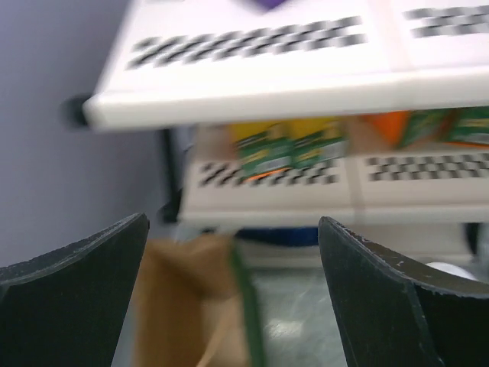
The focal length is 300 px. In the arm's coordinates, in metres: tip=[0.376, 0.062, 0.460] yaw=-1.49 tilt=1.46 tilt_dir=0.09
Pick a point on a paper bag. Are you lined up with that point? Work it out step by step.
Paper bag: at (197, 316)
Going straight down, the gripper lands at: (270, 333)
Offset right in the image: about -0.116 m
Offset up in the image: about 0.018 m
Image right, in the arm's axes = (cos(yaw), sin(yaw)) = (cos(-1.49), sin(-1.49)) = (0.081, -0.997)
Image up, in the arm's axes = (-sin(yaw), cos(yaw)) = (0.997, 0.081)
Move = offset right * image right + offset up * image up = -0.116 * (0.081, -0.997) + 0.018 * (0.997, 0.081) = (0.009, 0.117) m
Goal = tip + move = (0.376, 0.062) + (0.009, 0.117) = (0.385, 0.179) m
Distance to move = sqrt(0.009^2 + 0.117^2) = 0.117 m
Lined up (within 0.02 m)? 0.117 >= 0.02, so no
